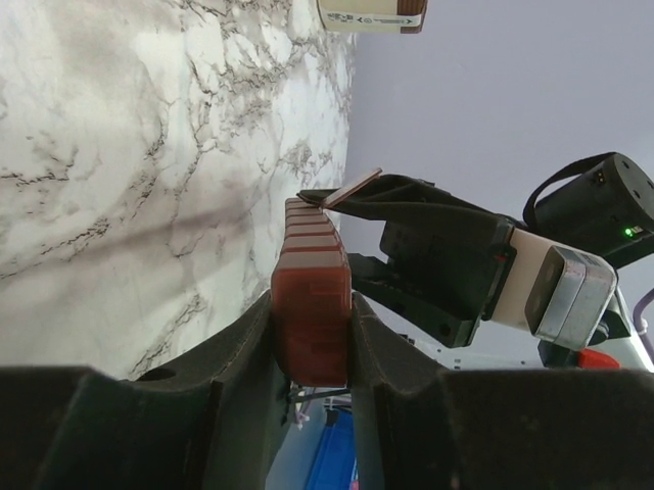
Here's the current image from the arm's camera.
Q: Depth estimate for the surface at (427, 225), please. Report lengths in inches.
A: 9.4 in
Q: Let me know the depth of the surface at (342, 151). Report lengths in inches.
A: 27.9 in
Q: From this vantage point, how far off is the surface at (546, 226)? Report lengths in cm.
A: 27.3 cm
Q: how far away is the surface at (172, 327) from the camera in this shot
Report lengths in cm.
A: 21.6 cm
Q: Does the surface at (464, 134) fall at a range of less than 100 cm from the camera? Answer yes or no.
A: Yes
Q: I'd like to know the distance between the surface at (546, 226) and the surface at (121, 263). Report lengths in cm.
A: 26.0 cm
